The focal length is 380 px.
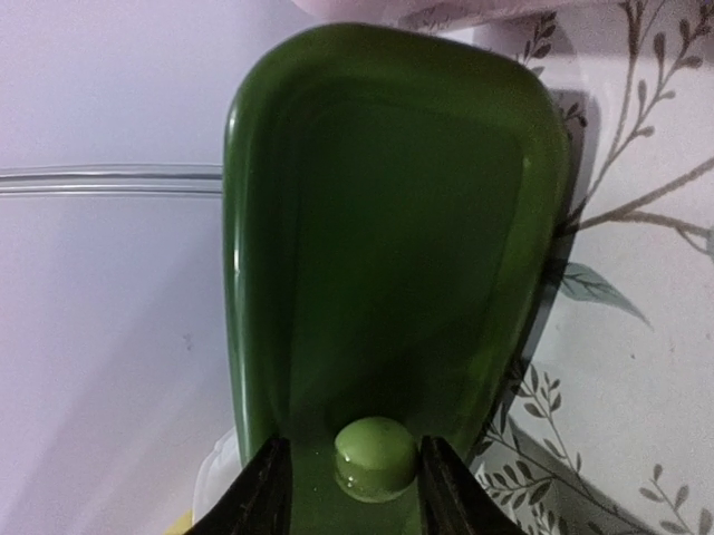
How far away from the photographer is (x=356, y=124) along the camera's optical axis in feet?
0.219

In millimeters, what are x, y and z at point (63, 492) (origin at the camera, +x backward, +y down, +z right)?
(-302, 273, -346)

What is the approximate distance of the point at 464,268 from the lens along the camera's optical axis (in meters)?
0.078

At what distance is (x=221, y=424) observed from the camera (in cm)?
38.0

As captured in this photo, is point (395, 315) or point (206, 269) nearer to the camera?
point (395, 315)

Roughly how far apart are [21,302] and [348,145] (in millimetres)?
517

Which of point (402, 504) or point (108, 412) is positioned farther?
point (108, 412)

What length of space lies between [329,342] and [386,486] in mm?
39

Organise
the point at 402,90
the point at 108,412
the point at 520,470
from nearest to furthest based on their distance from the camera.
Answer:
the point at 402,90 < the point at 520,470 < the point at 108,412

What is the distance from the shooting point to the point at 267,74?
61mm

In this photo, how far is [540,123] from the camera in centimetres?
6.8

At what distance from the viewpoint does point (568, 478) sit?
0.072 m

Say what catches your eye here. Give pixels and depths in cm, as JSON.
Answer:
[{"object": "dark green dish", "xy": [379, 223], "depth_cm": 7.4}, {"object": "small green knob", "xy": [376, 455], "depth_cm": 8.1}]

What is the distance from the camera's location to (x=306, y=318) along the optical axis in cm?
7.9

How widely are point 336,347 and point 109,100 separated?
14.76 inches

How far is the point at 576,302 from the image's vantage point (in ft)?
0.257

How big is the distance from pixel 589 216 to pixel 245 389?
8.9 cm

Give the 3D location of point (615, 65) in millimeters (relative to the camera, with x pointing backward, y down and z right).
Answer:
(-62, -43, 58)
